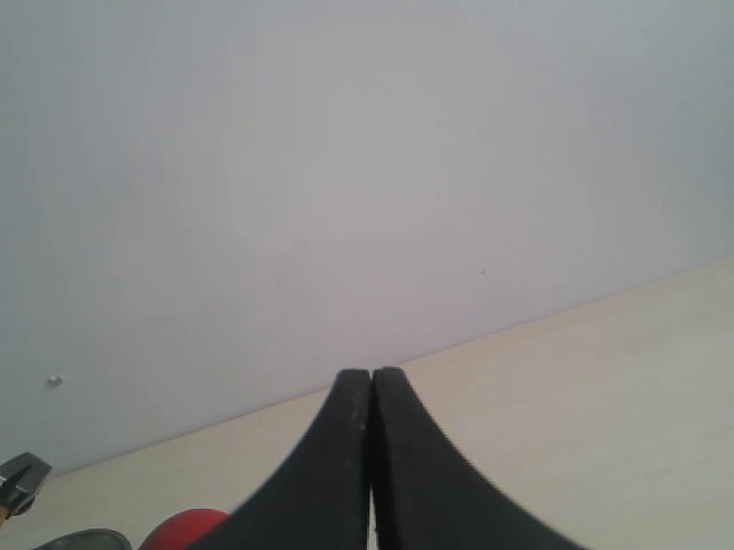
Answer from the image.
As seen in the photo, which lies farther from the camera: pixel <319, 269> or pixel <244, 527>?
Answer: pixel <319, 269>
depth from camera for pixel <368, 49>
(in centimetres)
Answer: 57.8
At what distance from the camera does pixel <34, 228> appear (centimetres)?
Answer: 62.4
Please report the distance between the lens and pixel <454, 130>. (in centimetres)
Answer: 60.8
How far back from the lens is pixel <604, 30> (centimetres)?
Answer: 58.4
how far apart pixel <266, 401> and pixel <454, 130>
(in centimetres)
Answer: 39.7
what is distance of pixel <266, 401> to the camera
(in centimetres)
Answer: 70.3
